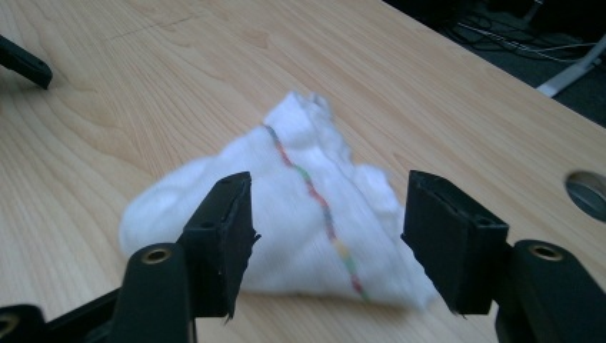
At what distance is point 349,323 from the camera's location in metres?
0.172

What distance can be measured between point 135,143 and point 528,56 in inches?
74.14

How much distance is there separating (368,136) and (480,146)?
95mm

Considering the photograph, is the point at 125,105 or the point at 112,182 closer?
the point at 112,182

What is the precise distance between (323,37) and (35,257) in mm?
307

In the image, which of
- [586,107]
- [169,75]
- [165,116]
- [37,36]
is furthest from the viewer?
[586,107]

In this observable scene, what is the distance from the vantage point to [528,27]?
167.8 cm

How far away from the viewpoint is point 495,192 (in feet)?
0.760

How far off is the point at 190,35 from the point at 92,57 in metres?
0.094

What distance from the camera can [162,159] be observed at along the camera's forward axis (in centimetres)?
22.8

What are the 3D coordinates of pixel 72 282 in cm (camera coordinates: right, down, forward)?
(-13.0, 6.3, 17.4)

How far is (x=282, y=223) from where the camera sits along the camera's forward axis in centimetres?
16.8

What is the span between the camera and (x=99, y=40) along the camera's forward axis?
30.6 centimetres

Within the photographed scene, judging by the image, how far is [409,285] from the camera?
17.3cm

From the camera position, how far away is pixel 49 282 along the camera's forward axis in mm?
174

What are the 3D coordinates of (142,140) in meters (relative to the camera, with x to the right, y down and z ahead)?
(-0.123, -0.023, 0.237)

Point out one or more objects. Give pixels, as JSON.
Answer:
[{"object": "cloth", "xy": [286, 177]}]

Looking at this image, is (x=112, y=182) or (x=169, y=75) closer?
(x=112, y=182)
